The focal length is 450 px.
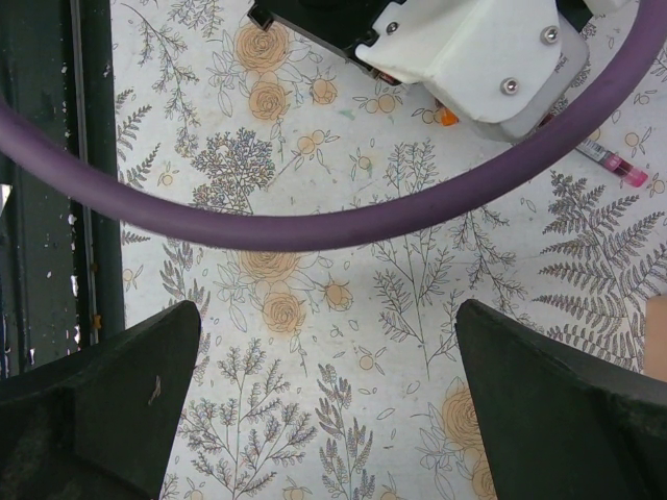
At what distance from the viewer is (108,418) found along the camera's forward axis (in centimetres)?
8.9

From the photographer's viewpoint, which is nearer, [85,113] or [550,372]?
[550,372]

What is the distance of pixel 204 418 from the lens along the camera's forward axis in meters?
0.304

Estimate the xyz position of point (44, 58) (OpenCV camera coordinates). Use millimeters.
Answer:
(-219, -145, 337)

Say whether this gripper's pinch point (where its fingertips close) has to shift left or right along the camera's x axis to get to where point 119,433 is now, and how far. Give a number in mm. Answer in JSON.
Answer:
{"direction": "left", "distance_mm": 43}

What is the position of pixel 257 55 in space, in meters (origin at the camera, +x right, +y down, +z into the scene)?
(-0.053, -0.137, 0.318)

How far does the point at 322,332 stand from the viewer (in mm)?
299

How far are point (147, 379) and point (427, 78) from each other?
0.125 m

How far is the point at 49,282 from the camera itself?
32.4 centimetres

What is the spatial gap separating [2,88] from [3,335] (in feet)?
0.615

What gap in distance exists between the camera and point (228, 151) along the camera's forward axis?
316 mm

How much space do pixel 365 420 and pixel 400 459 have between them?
0.033 meters

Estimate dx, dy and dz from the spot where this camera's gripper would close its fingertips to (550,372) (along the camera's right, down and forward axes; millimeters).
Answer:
(44, 3, -63)

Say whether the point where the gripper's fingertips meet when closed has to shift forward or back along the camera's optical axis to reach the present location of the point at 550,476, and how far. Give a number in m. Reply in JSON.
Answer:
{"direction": "back", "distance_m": 0.063}

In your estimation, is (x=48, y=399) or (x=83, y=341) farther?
(x=83, y=341)

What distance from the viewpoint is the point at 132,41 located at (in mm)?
330

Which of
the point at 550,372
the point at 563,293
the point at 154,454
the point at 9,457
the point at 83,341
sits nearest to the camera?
the point at 9,457

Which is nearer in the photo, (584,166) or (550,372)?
(550,372)

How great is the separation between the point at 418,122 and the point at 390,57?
0.135m

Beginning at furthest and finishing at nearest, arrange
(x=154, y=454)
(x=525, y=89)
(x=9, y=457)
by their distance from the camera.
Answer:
(x=525, y=89) → (x=154, y=454) → (x=9, y=457)

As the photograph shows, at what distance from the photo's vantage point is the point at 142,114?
325mm

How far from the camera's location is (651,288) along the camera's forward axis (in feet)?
0.911

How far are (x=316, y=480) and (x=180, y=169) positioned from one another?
232 millimetres

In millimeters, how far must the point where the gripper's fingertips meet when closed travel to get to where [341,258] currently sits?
153

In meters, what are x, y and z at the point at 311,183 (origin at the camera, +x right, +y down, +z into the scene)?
(-0.015, -0.045, 0.307)

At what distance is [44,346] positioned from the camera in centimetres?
32.0

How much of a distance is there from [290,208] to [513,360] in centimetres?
22.3
